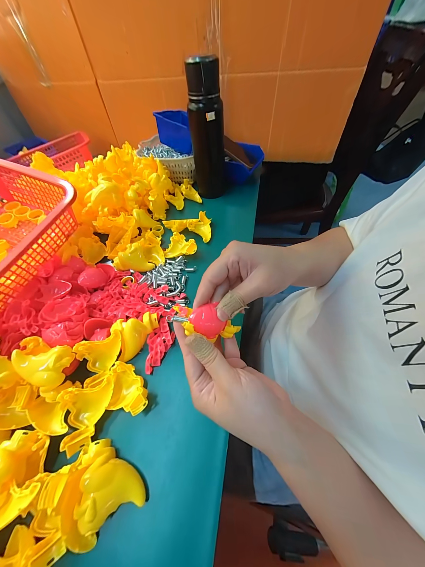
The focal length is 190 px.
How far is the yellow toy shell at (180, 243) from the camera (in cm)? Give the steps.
Edge pixels: (164, 251), (196, 251)
Actual size ≈ 6.4 cm
Size in the image = 196 - 164 = 32 px
Depth = focal length * actual size / size in the image = 190 * 6.4 / 32 = 38.0 cm
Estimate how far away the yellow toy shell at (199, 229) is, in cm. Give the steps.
Edge pixels: (204, 211), (204, 242)
Actual size ≈ 6.8 cm
Size in the image = 242 - 211 = 31 px
Depth = focal length * actual size / size in the image = 190 * 6.8 / 31 = 41.7 cm
